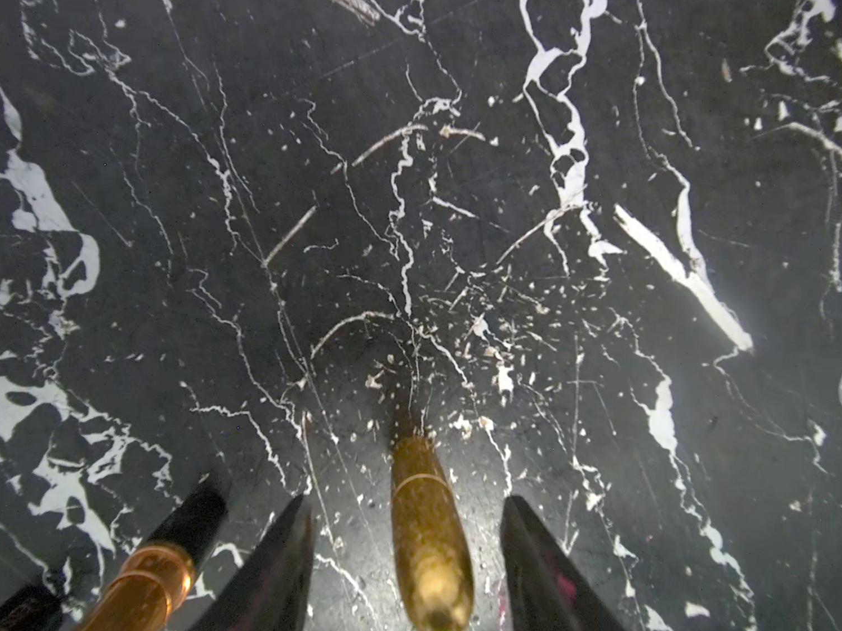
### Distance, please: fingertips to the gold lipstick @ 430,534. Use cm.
0.9

